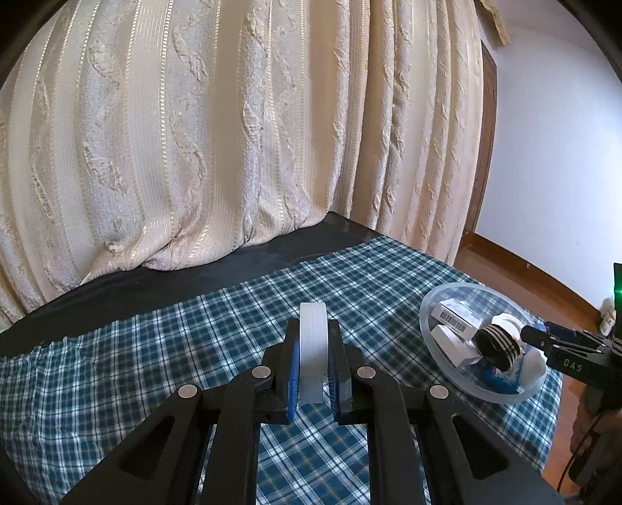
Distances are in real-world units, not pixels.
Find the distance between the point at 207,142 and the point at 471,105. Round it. 123 centimeters
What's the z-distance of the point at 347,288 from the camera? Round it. 37 centimeters
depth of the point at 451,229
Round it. 118 centimeters
